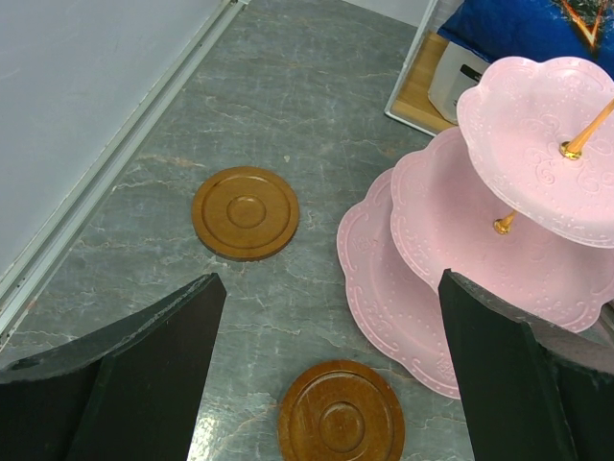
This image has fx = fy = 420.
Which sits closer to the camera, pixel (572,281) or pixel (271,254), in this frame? Pixel (572,281).
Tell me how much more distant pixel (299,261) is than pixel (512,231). 0.082 meters.
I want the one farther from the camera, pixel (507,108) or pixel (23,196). Pixel (23,196).
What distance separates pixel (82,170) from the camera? 0.487 meters.
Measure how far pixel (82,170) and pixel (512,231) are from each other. 0.460 meters.
